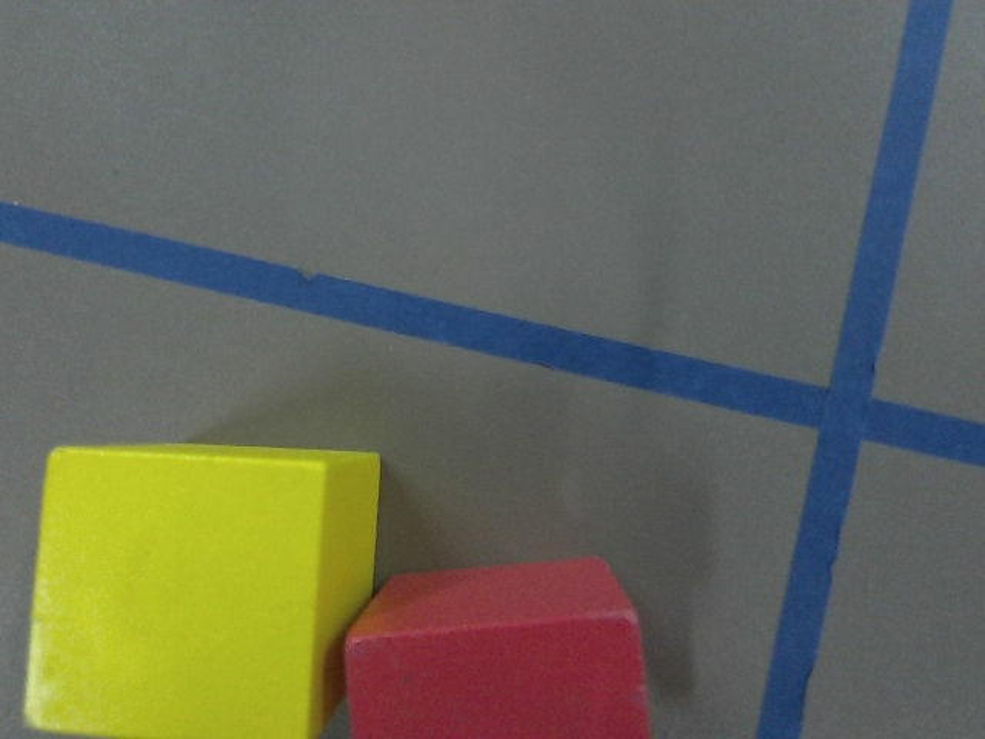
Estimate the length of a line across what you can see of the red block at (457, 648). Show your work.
Actual span ≈ 4.8 cm
Edge pixels: (347, 648), (641, 648)
Apparent span = 641 − 347 = 294 px
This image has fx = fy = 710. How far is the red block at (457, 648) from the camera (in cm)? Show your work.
Distance = focal length × actual span / apparent span = 710 × 4.8 / 294 = 11.6 cm
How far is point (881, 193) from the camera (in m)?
0.164
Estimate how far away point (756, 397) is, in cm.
16.4
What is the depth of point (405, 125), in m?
0.170
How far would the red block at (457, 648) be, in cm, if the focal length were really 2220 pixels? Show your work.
Distance = focal length × actual span / apparent span = 2220 × 4.8 / 294 = 36.2 cm
